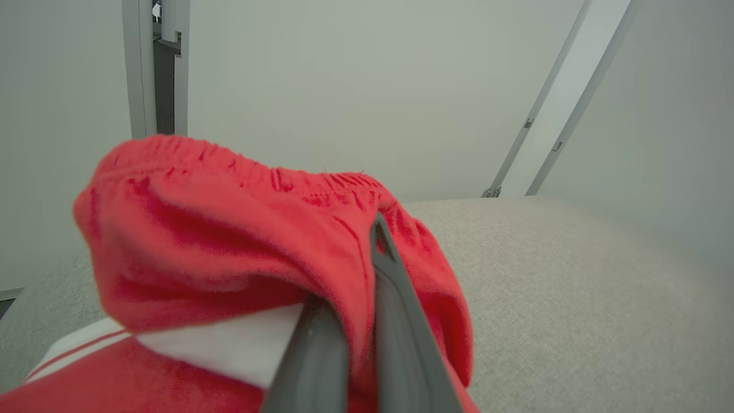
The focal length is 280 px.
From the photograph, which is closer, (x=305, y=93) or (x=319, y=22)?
(x=319, y=22)

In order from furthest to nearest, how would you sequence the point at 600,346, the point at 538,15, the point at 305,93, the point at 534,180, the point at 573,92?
the point at 534,180, the point at 573,92, the point at 538,15, the point at 305,93, the point at 600,346

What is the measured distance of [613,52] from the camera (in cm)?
71.1

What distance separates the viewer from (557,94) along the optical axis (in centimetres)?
90.8

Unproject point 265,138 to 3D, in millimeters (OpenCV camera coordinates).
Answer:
(-187, -126, 530)

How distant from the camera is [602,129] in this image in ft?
2.419

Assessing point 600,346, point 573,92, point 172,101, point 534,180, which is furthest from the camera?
point 534,180

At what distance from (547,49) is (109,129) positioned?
111.3cm

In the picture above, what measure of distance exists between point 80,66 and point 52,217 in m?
0.235

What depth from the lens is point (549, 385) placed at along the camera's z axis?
0.645 feet

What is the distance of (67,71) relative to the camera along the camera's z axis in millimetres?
335

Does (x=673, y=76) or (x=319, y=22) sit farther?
(x=673, y=76)

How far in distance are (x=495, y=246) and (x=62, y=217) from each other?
0.637 meters

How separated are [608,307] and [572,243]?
0.152 meters

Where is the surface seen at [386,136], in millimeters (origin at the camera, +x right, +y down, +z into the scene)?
(53, -168, 691)

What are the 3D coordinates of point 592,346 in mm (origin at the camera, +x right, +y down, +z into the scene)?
(206, 127, 244)

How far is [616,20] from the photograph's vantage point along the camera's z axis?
71.0cm

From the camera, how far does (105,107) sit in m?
0.377

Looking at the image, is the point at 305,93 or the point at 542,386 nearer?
the point at 542,386

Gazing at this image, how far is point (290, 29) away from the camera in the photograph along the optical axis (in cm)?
45.1

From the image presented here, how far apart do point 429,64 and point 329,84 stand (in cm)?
25.6

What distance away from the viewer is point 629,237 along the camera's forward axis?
21.44 inches

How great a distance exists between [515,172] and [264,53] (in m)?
0.986
